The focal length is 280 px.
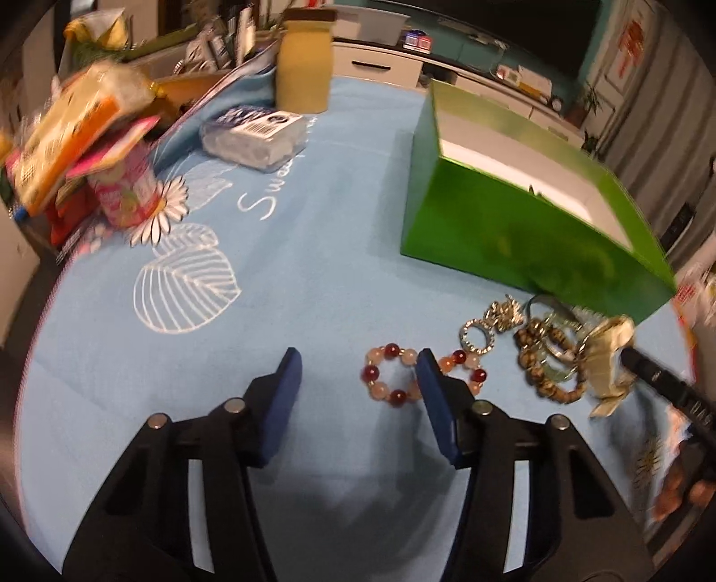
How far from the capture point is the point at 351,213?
18.9 centimetres

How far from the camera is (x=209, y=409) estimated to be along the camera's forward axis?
10.5 cm

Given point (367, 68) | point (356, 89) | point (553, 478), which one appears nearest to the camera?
point (553, 478)

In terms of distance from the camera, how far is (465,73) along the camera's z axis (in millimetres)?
1253

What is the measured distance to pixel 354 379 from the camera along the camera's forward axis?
4.97 inches

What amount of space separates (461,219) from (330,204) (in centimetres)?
9.4

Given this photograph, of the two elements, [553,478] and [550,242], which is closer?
[553,478]

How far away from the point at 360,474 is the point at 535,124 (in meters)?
0.36

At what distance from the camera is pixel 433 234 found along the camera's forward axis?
15.4 centimetres

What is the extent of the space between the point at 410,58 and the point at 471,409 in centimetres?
181.2

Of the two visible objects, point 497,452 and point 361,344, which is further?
point 361,344

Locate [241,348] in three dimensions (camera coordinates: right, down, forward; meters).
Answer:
(-0.058, 0.032, 0.125)

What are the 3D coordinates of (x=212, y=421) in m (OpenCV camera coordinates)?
(-0.041, 0.039, 0.063)

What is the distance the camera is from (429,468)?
0.11 m

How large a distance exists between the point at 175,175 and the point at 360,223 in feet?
0.56

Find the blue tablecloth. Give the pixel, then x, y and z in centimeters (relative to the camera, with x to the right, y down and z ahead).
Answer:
(291, 251), at (-4.0, -2.0, 16.3)

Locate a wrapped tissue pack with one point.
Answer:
(255, 137)

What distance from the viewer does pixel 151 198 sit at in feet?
0.52

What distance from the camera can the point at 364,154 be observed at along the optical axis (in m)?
0.24
